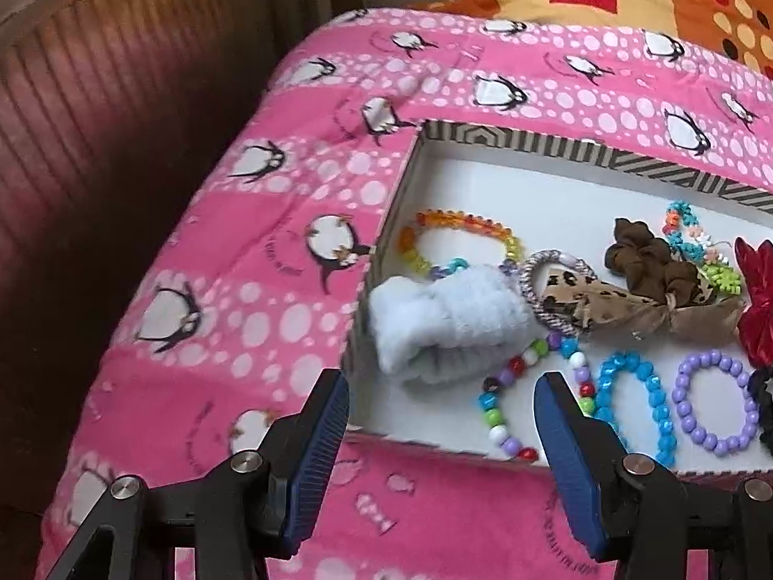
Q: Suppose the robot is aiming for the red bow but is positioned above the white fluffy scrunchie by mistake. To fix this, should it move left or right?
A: Right.
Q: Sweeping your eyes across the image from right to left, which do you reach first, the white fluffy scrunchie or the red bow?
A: The red bow.
